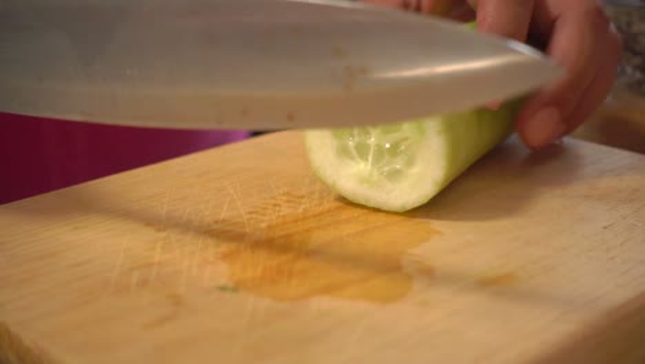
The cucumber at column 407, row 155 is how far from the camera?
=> 38.9 centimeters
